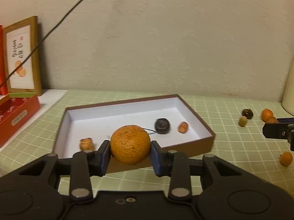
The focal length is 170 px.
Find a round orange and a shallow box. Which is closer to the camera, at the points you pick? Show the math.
Round orange: at (130, 145), depth ≈ 13.5 cm
Shallow box: at (190, 147), depth ≈ 31.3 cm
Depths: 13.5 < 31.3
Answer: round orange
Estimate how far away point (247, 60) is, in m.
0.498
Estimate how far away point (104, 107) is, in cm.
47.2
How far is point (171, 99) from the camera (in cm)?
49.9
